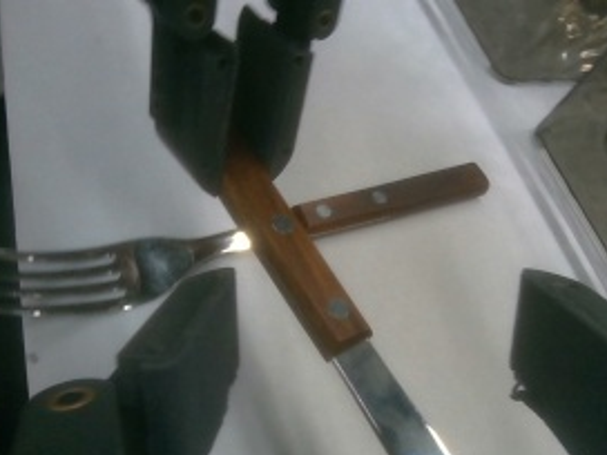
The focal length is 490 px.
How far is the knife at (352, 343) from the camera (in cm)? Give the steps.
True size ≈ 1.3 cm
Endpoints: (329, 358), (370, 332)
Size in the image = √((370 - 329)² + (358 - 332)²) = 49 px
Distance from the camera = focal length · true size / size in the image = 490 · 1.3 / 49 = 13.0 cm
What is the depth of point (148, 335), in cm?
7.6
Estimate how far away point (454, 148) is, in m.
0.244
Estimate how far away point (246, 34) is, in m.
0.132
